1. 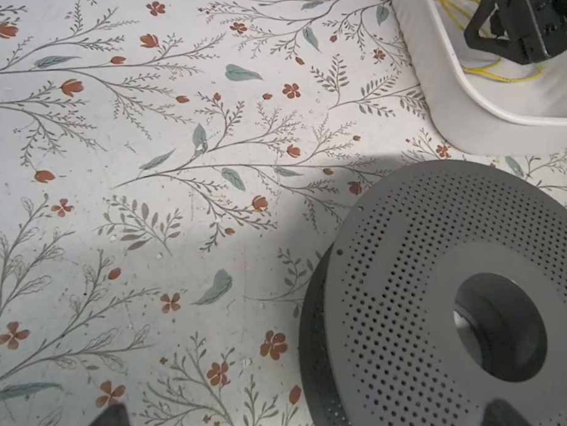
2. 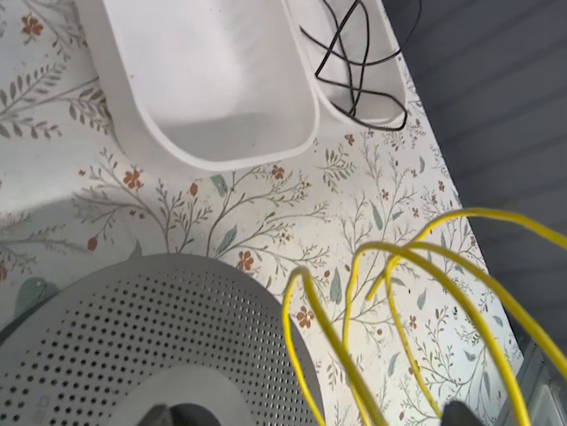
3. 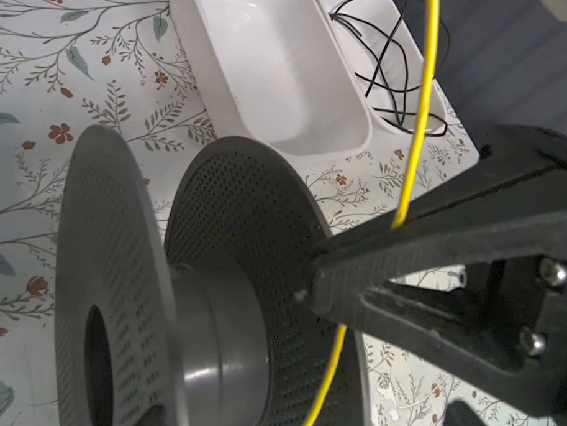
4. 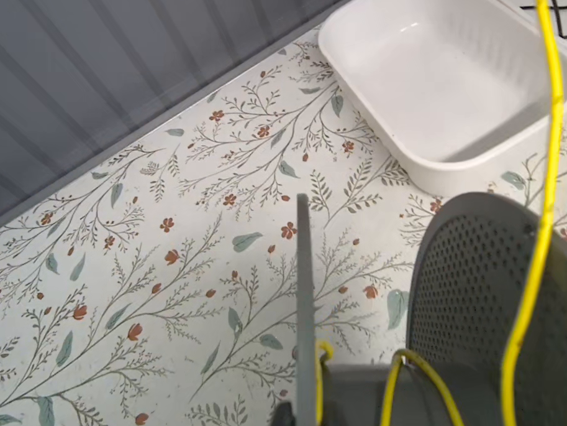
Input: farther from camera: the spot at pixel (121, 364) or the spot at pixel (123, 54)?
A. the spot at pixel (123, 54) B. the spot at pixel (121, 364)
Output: A
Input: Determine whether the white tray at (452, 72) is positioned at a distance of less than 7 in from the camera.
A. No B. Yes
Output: A
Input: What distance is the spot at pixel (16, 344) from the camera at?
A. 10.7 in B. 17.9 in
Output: B
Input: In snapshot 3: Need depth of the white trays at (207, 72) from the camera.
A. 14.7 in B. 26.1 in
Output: A
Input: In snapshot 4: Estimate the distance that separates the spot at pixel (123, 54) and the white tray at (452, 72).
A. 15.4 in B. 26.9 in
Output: A
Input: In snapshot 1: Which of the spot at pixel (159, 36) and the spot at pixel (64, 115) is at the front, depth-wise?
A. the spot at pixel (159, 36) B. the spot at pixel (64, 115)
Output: B
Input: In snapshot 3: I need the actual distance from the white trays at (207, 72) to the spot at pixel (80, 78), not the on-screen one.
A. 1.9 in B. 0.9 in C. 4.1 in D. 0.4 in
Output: C
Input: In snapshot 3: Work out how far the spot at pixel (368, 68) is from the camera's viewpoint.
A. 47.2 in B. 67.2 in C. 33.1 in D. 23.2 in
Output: D
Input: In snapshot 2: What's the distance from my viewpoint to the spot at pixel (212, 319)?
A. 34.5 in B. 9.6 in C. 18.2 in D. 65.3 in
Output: B
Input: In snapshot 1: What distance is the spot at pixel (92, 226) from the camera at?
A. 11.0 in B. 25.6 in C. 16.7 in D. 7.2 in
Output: A
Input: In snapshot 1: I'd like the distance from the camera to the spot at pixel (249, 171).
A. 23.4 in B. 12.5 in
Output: B
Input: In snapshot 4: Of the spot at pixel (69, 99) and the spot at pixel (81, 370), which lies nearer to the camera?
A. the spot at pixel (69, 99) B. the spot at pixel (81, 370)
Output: B
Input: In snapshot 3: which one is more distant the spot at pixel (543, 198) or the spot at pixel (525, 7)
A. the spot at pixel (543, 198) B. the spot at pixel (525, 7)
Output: B
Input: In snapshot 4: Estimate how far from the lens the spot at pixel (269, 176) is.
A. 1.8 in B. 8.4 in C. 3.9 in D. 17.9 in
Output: D
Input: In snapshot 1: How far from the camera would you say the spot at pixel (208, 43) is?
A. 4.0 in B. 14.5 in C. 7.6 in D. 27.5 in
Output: B
